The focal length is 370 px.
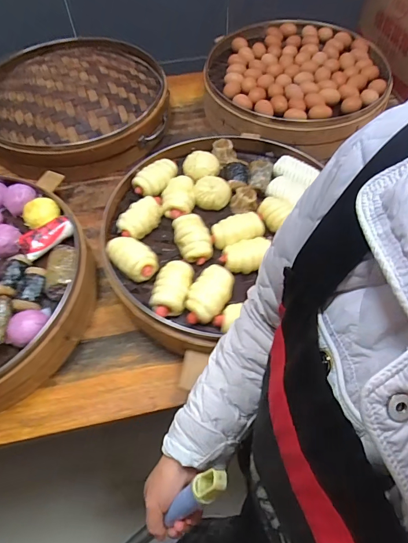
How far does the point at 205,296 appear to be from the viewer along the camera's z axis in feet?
2.135

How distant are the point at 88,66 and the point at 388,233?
1.093 m

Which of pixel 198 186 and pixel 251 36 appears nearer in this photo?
pixel 198 186

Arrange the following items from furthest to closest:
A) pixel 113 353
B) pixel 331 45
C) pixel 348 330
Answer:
pixel 331 45, pixel 113 353, pixel 348 330

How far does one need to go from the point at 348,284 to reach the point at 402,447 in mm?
92

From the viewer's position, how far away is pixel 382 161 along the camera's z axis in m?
0.192

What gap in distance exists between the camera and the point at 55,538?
4.423 feet

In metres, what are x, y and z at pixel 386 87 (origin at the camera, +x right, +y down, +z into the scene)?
(0.483, -0.488, 0.970)

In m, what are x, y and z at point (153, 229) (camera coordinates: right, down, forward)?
(-0.104, -0.085, 0.748)

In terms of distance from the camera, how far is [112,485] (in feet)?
4.662

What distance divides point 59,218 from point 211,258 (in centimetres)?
31.6

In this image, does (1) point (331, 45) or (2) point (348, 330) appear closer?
(2) point (348, 330)

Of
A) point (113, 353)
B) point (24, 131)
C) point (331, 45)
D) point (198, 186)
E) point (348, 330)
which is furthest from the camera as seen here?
point (331, 45)

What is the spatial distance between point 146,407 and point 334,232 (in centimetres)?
51.9

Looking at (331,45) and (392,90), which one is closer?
(392,90)

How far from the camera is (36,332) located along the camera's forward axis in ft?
2.024

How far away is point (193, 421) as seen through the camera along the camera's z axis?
0.429 meters

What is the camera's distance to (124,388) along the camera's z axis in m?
0.653

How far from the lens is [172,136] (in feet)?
3.422

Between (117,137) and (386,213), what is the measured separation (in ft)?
2.849

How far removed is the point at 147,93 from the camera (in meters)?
1.027

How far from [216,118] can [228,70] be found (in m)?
0.156

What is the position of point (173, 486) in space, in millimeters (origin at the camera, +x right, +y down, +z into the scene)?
(-36, 250, 426)
